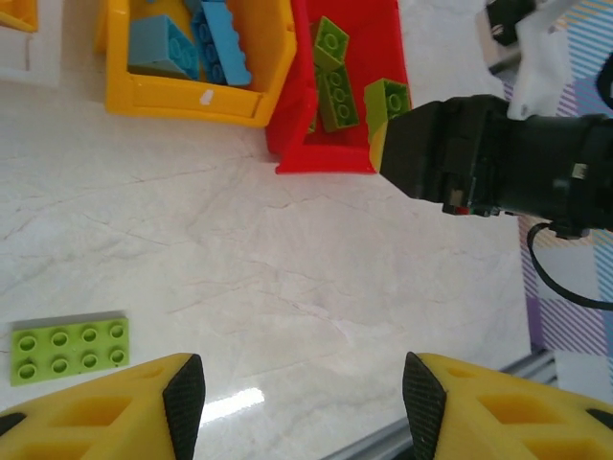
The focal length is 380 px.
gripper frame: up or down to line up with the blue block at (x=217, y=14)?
up
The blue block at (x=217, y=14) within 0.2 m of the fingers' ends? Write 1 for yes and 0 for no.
0
